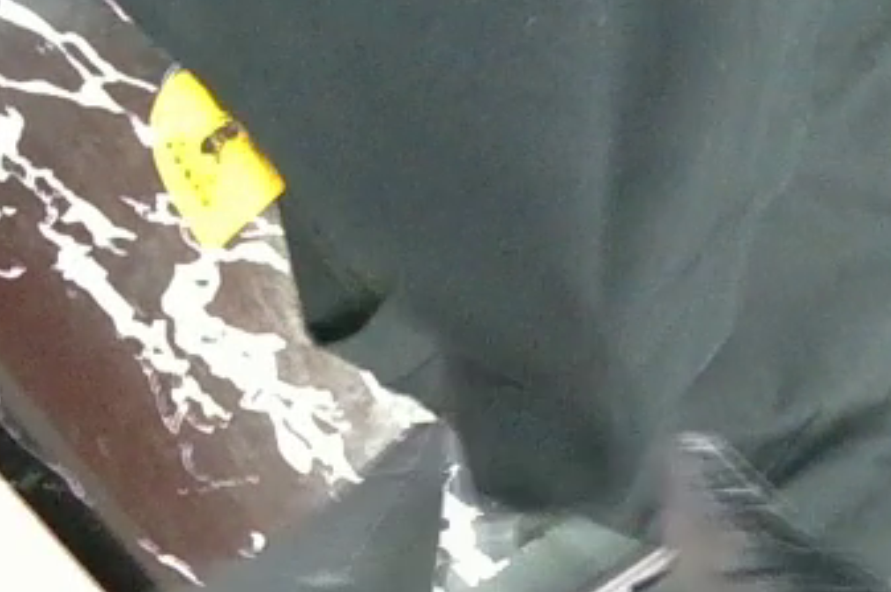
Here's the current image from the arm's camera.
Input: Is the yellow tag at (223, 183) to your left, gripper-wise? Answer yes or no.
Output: Yes
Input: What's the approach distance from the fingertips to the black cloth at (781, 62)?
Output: 19 centimeters
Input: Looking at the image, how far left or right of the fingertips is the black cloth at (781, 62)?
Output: 7 centimeters right
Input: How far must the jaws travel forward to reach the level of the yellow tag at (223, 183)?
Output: 14 centimeters
